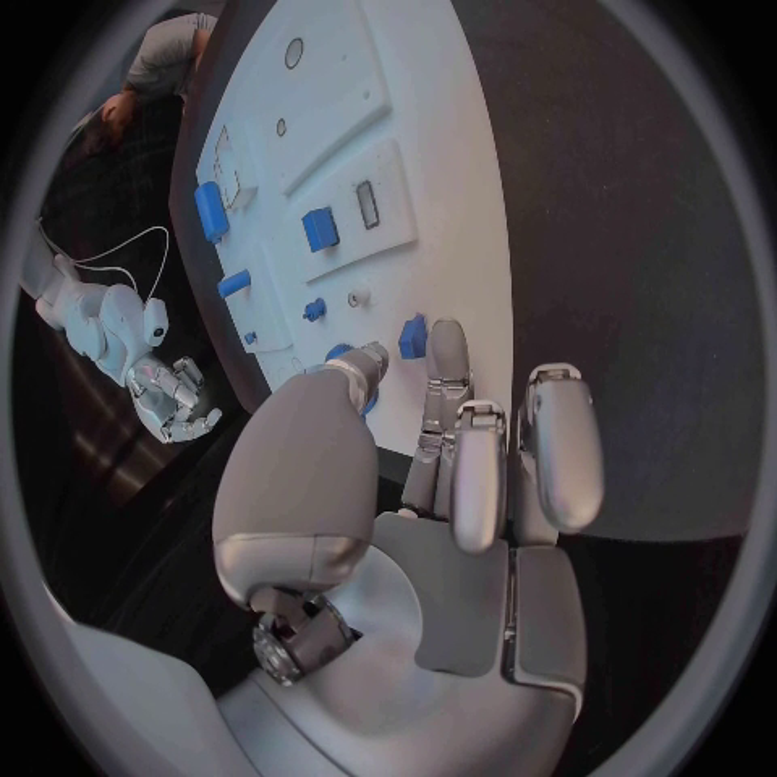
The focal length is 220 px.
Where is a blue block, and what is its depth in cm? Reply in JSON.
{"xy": [319, 225], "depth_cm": 12.8}
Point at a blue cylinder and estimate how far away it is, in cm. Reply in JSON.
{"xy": [242, 279], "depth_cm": 21.0}
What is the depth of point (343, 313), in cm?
18.5
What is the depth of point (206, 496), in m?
0.841
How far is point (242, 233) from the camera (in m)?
0.208
